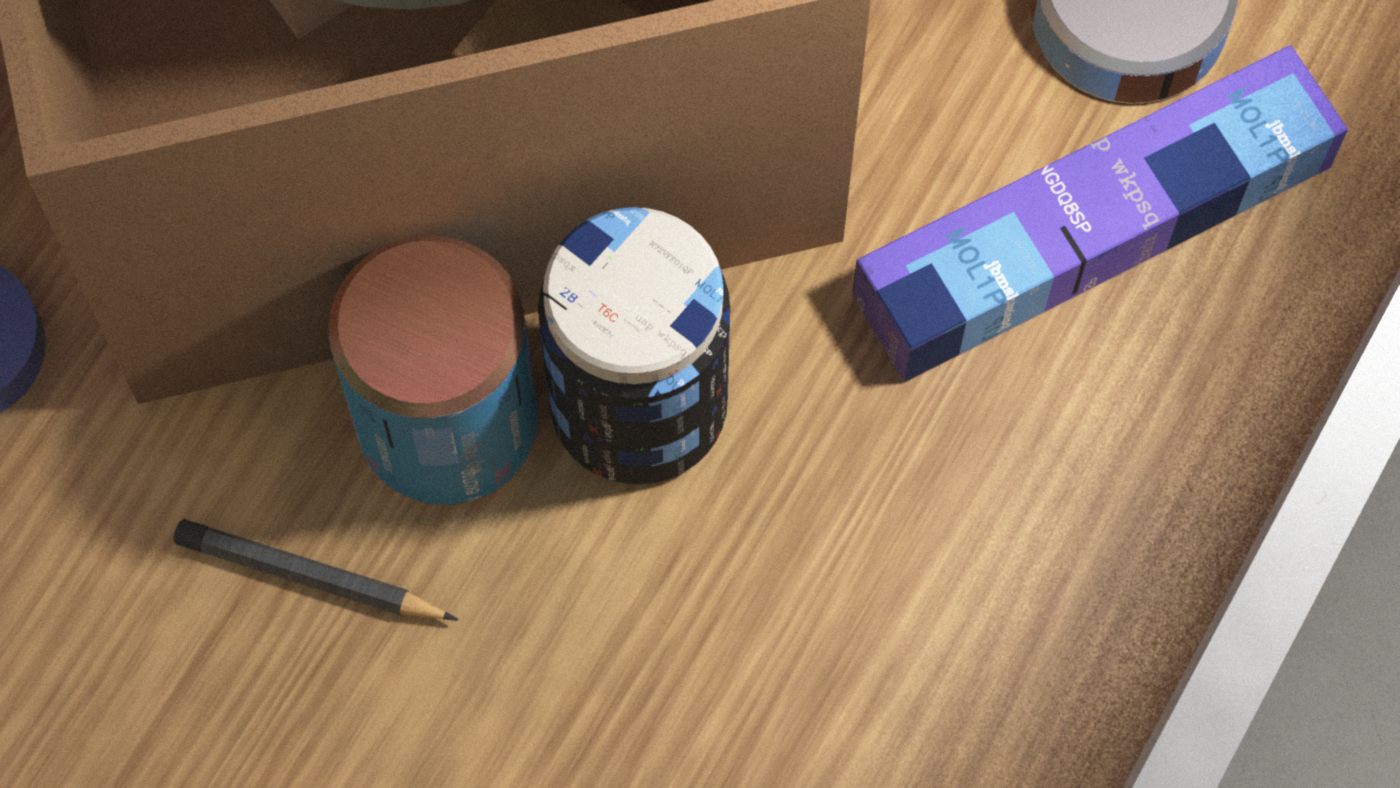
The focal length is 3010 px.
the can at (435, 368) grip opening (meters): 0.071
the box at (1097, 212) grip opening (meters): 0.055
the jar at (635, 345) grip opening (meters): 0.070
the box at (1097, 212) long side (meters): 0.211
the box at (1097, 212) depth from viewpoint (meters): 1.226
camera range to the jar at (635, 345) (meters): 1.112
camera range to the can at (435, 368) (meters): 1.125
